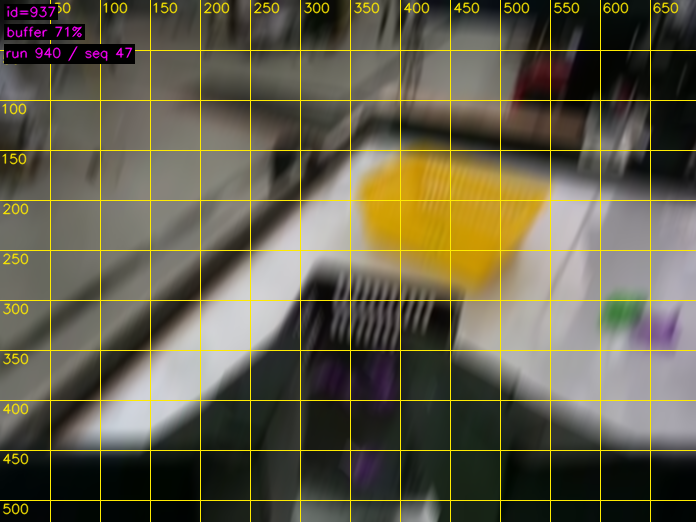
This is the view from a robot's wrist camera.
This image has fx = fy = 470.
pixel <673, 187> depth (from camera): 55.9 cm
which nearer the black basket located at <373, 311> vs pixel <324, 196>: The black basket located at <373, 311>
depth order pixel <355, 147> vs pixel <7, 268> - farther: Pixel <7, 268>
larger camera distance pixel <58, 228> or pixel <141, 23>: Pixel <141, 23>
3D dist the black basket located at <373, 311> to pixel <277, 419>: 29.4 cm
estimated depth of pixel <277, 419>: 6.4 cm
